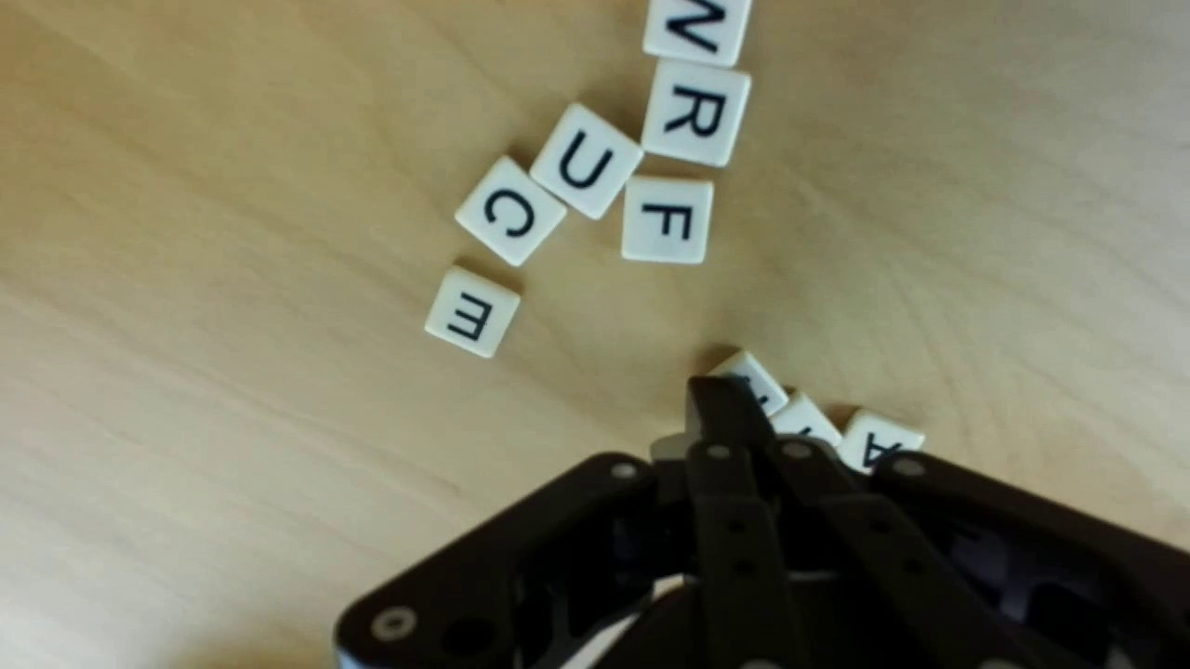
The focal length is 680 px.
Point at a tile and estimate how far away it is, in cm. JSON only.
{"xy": [584, 165], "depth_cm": 14.5}
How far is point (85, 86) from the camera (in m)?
0.148
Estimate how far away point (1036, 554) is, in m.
0.102
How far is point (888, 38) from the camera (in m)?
0.134
